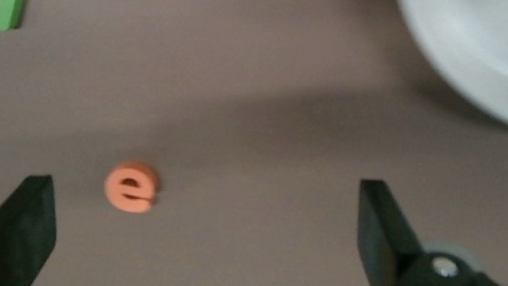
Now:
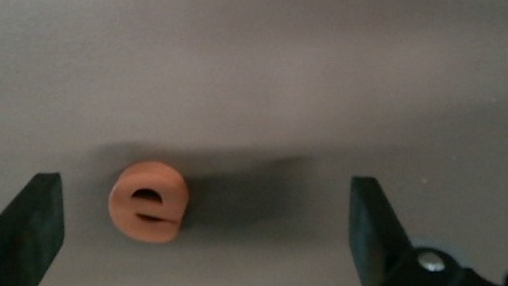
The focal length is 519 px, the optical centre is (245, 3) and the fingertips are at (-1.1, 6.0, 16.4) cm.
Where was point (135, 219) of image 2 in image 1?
[122, 198]
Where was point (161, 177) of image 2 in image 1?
[139, 171]
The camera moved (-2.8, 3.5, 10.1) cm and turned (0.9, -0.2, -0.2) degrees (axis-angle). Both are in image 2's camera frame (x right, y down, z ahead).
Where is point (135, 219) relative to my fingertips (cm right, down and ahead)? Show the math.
Match in image 1: (122, 198)
Lens distortion: small
Corrected for the turn = (122, 198) rotated by (-0.9, 0.2, 0.2) degrees = (122, 207)
Shift in x = 122 - 135 = -13 px
Pixels from centre = 122 - 245 = -123 px
Depth = (focal length * move right - pixels from centre * move ahead) / shift = (519 * (-2.8) - (-123) * 10.1) / (-13) = (-1453.2 - (-1242.3)) / (-13) = -210.9 / (-13) = 16.2 cm
Right of the camera = (x - centre x) * depth / focal length = (135 - 245) * 16.2 / 519 = -3.4 cm
Down from the camera = (y - centre y) * depth / focal length = (219 - 3) * 16.2 / 519 = 6.7 cm
Offset = (right, down, depth) - fingertips = (-3.4, 6.7, 16.2) - (-1.1, 6.0, 16.4) = (-2.3, 0.7, -0.2) cm
Between the fingers? maybe
